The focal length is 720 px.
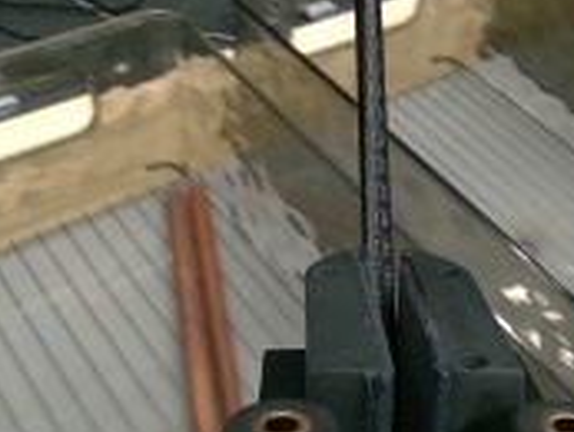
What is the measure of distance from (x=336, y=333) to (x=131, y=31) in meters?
0.22

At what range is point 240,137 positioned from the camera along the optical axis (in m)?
0.27

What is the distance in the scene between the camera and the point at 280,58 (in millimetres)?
274

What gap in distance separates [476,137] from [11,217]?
0.724 ft

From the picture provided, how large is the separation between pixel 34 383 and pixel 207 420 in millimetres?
62

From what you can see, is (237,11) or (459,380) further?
(237,11)

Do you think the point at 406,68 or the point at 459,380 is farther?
the point at 406,68

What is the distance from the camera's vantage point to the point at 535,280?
207 millimetres

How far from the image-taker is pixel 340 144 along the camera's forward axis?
0.26m

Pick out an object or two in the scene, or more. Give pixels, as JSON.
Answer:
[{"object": "thin black chopstick", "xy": [369, 117]}]

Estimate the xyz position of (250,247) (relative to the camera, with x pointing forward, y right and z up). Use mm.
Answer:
(297, -15, -13)

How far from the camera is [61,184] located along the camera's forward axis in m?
0.29

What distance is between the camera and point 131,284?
0.915 feet

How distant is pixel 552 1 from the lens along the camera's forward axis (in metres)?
0.36

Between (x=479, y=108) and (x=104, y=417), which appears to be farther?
(x=479, y=108)

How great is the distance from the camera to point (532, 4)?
374 millimetres

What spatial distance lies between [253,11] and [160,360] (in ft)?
0.45

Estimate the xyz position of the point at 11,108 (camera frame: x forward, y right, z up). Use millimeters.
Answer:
(270, -100, 39)
